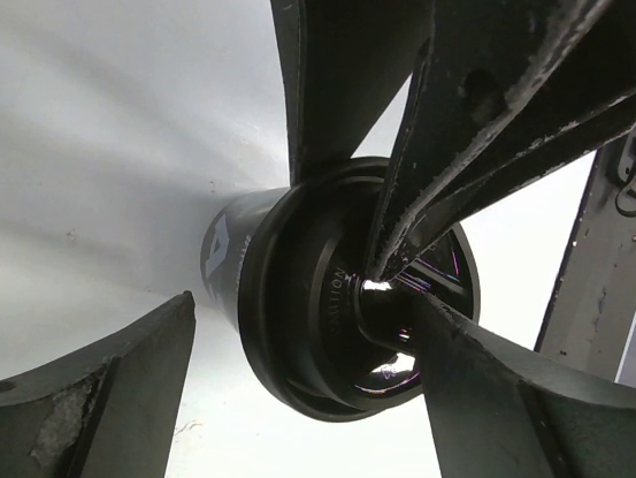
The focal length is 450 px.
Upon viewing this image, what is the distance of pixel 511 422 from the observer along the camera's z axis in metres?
0.079

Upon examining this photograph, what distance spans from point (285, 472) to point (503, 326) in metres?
0.189

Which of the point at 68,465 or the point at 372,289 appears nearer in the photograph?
the point at 68,465

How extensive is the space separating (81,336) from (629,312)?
45.2cm

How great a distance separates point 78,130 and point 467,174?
16.0cm

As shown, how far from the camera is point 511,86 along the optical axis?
7.1cm

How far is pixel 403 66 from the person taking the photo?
0.137m

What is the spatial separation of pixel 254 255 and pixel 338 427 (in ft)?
0.572

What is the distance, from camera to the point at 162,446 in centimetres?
11.6

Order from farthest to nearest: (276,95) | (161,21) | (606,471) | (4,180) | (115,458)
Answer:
1. (276,95)
2. (161,21)
3. (4,180)
4. (115,458)
5. (606,471)

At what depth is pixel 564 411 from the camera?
0.063 meters

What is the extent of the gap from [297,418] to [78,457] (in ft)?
0.626

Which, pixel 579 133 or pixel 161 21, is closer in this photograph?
pixel 579 133

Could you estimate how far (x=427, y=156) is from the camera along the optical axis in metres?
0.096

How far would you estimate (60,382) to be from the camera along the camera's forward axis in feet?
0.248

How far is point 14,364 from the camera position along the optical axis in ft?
0.589

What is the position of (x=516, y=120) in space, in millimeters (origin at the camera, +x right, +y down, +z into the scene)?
(41, -24, 93)

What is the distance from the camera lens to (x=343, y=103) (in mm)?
132

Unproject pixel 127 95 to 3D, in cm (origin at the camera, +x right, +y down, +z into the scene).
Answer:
(-8.4, -6.3, 19.5)

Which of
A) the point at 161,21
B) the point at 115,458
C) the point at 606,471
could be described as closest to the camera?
the point at 606,471

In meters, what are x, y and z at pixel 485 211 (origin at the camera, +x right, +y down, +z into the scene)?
(0.117, -0.019, 0.315)

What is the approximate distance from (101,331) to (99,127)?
8.9cm

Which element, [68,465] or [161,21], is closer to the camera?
[68,465]
